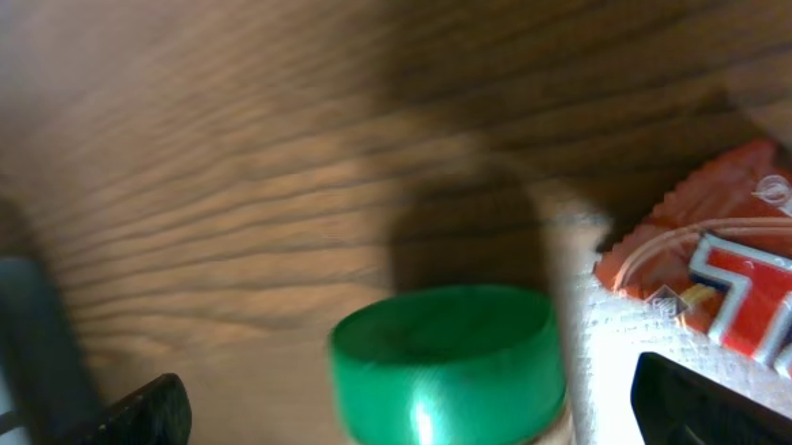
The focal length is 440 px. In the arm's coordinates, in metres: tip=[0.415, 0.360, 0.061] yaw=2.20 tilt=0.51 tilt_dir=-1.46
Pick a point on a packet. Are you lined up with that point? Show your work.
Packet: pixel (727, 257)
Going straight down, the gripper lands at: (408, 394)
Gap right in the image ≈ 0.064 m
Gap up in the image ≈ 0.029 m
Image right, in the arm's axes = (cos(yaw), sin(yaw)) = (cos(2.20), sin(2.20)) = (-0.589, 0.808)
Image up, in the arm's axes = (-sin(yaw), cos(yaw)) = (-0.808, -0.589)
Move = gap right × image right + gap up × image up = 0.064 × (-0.589, 0.808) + 0.029 × (-0.808, -0.589) = (-0.061, 0.035) m
New position = tip + move = (0.415, 0.360) + (-0.061, 0.035) = (0.354, 0.395) m
Distance to move = √((-0.061)² + 0.035²) = 0.070 m
Lined up (within 0.02 m)? 0.070 ≥ 0.02, so no
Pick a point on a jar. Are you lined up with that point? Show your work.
Jar: pixel (449, 380)
Going straight down, the gripper lands at: (408, 394)
Gap right in the image ≈ 0.009 m
Gap up in the image ≈ 0.004 m
Image right, in the arm's axes = (cos(yaw), sin(yaw)) = (cos(2.20), sin(2.20)) = (-0.589, 0.808)
Image up, in the arm's axes = (-sin(yaw), cos(yaw)) = (-0.808, -0.589)
Move = gap right × image right + gap up × image up = 0.009 × (-0.589, 0.808) + 0.004 × (-0.808, -0.589) = (-0.009, 0.005) m
New position = tip + move = (0.415, 0.360) + (-0.009, 0.005) = (0.406, 0.365) m
Distance to move = √((-0.009)² + 0.005²) = 0.010 m
Lined up (within 0.02 m)? 0.010 < 0.02, so yes
